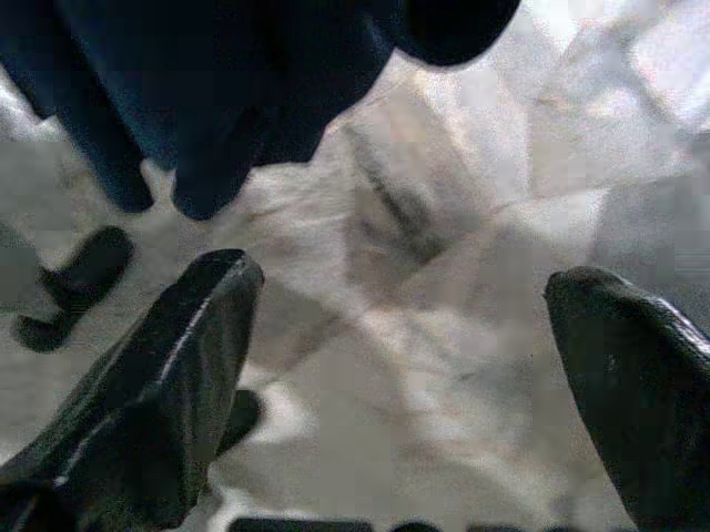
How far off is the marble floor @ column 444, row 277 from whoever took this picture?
28.7 in
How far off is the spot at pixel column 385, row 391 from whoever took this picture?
27.1 in
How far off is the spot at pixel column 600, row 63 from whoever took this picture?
33.4 in
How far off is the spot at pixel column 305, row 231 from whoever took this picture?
27.2 in
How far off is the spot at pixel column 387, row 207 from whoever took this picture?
28.5 in
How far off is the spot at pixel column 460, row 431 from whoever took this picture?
27.8 in
